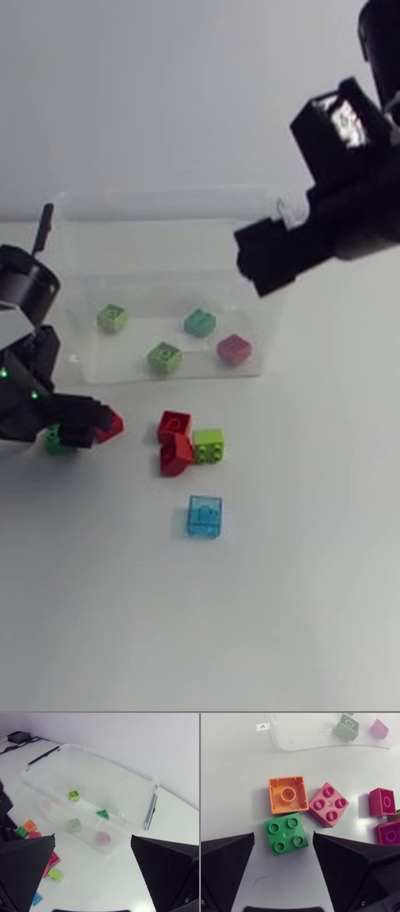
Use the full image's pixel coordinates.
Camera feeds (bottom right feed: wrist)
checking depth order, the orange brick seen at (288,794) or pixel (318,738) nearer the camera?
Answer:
The orange brick seen at (288,794) is closest.
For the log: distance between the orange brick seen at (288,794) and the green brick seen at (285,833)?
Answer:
I'd say 0.034 m.
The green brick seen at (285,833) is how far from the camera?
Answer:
The depth is 0.103 m.
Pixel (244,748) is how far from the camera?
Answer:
The depth is 0.126 m.
